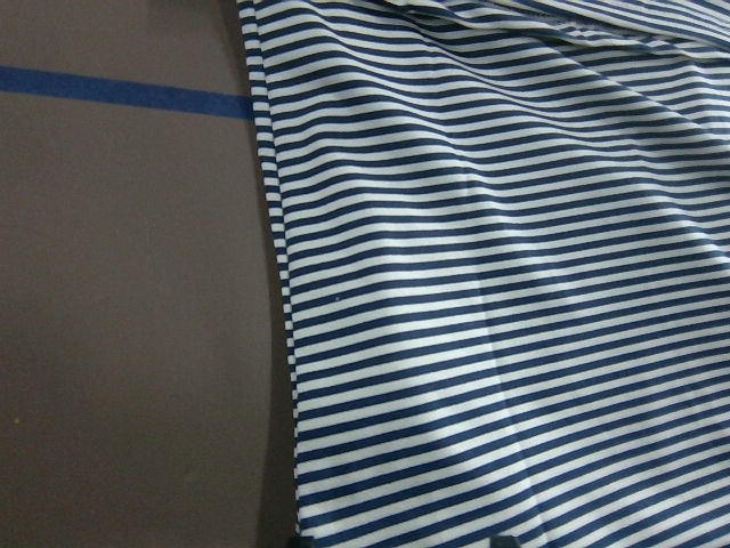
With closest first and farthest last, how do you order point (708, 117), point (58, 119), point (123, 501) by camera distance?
1. point (123, 501)
2. point (58, 119)
3. point (708, 117)

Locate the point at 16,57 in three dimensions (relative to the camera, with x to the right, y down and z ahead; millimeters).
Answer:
(-127, -80, 192)

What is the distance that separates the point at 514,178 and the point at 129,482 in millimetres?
191

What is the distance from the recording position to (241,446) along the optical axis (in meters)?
0.181

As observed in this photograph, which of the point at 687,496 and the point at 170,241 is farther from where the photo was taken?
the point at 687,496

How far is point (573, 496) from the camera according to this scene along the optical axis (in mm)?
207

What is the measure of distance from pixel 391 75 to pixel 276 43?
49 millimetres

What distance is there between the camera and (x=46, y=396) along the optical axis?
0.557 feet

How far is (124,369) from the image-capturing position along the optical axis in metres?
0.178

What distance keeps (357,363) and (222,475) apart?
0.192 ft

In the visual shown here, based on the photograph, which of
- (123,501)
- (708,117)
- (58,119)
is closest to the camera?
(123,501)

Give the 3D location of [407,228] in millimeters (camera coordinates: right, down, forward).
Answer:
(17, -19, 208)

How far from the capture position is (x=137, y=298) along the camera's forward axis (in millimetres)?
184

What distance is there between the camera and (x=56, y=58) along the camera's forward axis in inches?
7.71

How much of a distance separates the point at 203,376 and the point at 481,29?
0.633 ft

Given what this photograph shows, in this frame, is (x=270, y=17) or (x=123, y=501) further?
(x=270, y=17)

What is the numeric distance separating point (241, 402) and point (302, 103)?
0.117 meters

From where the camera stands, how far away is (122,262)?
18.5cm

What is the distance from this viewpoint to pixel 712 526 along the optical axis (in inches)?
8.65

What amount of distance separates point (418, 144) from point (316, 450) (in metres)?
0.125

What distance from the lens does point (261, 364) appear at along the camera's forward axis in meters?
0.189

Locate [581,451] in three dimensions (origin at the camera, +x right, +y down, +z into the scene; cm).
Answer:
(8.7, 7.0, 21.3)
